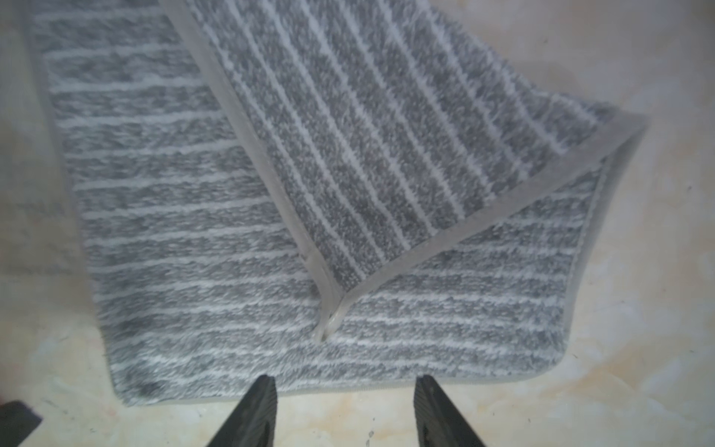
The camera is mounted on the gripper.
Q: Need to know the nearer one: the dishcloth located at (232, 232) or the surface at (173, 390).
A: The dishcloth located at (232, 232)
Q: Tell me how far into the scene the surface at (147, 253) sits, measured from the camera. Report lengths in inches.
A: 5.0 inches
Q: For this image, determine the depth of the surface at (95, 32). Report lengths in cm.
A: 10.5 centimeters
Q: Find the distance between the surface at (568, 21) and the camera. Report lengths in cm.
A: 10.4 centimeters
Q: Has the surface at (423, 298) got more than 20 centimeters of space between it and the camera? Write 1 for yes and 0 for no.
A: 0
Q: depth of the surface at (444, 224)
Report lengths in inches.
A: 4.7 inches
